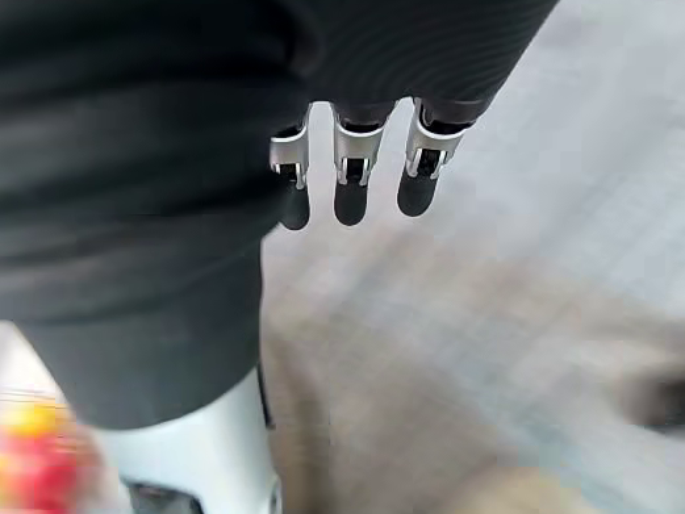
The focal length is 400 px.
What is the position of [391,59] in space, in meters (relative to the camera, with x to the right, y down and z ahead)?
(0.008, -0.035, 0.070)

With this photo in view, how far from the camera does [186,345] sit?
0.061 meters

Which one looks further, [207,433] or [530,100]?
[530,100]

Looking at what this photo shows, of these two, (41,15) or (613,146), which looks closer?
(41,15)

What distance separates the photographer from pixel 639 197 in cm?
53.1

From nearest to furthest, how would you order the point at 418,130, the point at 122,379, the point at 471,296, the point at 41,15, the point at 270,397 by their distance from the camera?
the point at 41,15 < the point at 122,379 < the point at 418,130 < the point at 471,296 < the point at 270,397

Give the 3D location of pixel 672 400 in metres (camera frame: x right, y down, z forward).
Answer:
(0.373, 0.162, 0.477)

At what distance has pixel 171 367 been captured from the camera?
0.202ft

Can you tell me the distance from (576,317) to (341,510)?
0.464 m

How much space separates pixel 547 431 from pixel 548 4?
57.9 cm

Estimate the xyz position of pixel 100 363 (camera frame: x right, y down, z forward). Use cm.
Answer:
(-3.6, 1.6, 5.8)

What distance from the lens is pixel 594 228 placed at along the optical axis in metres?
0.549

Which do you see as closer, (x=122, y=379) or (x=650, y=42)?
(x=122, y=379)

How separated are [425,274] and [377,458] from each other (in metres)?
0.302

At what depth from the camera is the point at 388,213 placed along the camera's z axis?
70.7 centimetres

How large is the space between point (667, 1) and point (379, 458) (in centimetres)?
77.0

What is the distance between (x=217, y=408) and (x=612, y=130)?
653 mm

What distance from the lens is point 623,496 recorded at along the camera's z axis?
1.572ft

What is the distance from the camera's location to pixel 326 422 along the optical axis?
677mm

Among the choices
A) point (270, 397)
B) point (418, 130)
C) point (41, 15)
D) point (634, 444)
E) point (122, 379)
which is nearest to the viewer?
point (41, 15)

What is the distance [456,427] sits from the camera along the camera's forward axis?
1.952 ft

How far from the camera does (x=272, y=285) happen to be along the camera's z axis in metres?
0.811

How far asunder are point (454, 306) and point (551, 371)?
0.149 meters
